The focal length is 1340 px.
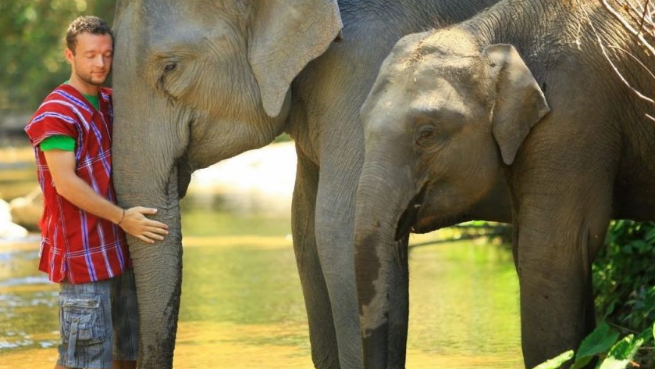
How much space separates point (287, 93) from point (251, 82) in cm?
17

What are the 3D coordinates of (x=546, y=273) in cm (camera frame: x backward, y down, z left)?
(-505, 33, -83)

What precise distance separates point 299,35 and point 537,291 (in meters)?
1.50

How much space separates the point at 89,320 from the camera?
213 inches

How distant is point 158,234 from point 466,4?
1.70m

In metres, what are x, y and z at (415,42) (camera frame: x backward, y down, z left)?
(-5.16, -0.55, -0.34)

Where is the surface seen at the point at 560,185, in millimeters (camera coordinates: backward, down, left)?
(-4999, 4, -871)

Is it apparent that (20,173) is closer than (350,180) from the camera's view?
No

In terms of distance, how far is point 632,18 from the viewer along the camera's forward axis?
4777 mm

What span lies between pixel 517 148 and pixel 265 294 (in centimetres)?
443

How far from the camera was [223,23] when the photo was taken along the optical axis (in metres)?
5.78

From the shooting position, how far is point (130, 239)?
18.4ft

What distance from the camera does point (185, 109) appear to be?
227 inches

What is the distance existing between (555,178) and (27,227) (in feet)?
32.3

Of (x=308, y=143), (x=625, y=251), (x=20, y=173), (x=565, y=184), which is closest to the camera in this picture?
(x=565, y=184)

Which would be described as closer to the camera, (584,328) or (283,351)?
(584,328)

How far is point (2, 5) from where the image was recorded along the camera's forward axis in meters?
35.1

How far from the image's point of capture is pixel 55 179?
5.36 metres

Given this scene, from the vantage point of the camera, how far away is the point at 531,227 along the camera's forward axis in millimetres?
5070

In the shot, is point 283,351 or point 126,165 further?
point 283,351

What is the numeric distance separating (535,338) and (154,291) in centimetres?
160

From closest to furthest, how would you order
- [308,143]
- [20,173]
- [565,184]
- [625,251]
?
[565,184] → [308,143] → [625,251] → [20,173]

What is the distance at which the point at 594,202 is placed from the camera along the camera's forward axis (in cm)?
502
